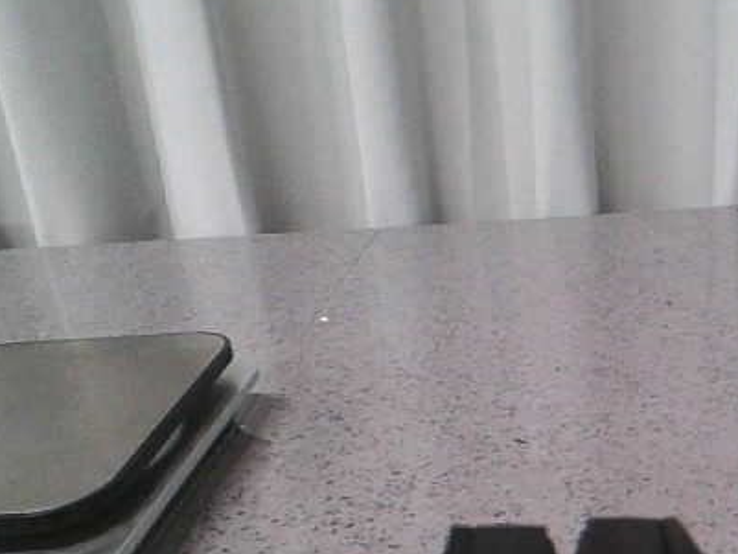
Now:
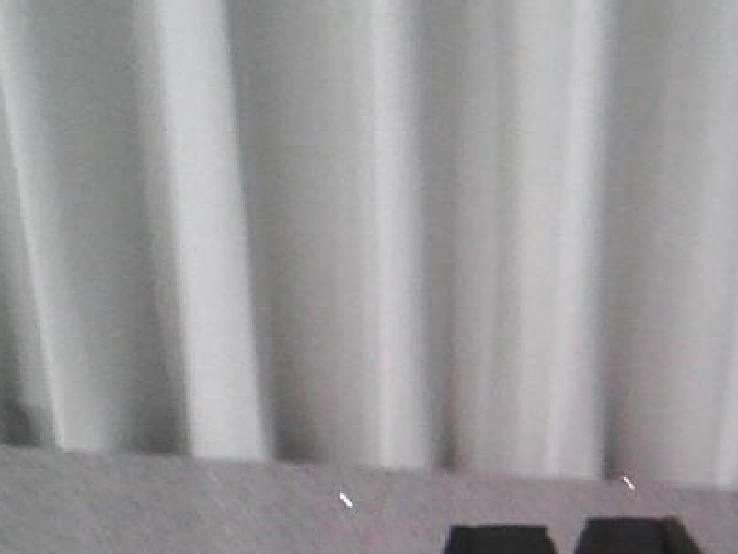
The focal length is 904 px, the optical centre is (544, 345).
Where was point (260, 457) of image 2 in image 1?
[244, 231]
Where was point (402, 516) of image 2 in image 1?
[392, 253]
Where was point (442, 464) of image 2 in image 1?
[431, 218]
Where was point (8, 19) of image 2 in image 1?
out of view
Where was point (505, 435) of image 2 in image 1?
[492, 186]
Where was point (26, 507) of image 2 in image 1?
[8, 283]
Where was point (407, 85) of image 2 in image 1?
out of view
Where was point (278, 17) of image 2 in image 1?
out of view
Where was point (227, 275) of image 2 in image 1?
[180, 30]
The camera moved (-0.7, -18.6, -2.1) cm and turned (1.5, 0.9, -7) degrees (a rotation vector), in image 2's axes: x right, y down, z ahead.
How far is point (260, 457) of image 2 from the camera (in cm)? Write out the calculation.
Match in image 1: (244, 231)
Lens distortion: small
Corrected for the turn = (244, 231) rotated by (-1.5, -0.9, 7) degrees = (244, 218)
Parallax in y = 218 − 457 = -239 px
Pixels from centre = 218 − 345 = -127 px
Depth = (focal length × move down − pixels from centre × move ahead) / parallax = (904 × (-18.6) − (-127) × (-2.1)) / (-239) = (-16814.4 − 266.7) / (-239) = -17081.1 / (-239) = 71.5 cm
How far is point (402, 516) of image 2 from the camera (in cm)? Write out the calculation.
Match in image 1: (392, 253)
Lens distortion: small
Corrected for the turn = (392, 253) rotated by (-1.5, -0.9, 7) degrees = (389, 258)
Parallax in y = 258 − 516 = -258 px
Pixels from centre = 258 − 345 = -87 px
Depth = (focal length × move down − pixels from centre × move ahead) / parallax = (904 × (-18.6) − (-87) × (-2.1)) / (-258) = (-16814.4 − 182.7) / (-258) = -16997.1 / (-258) = 65.9 cm
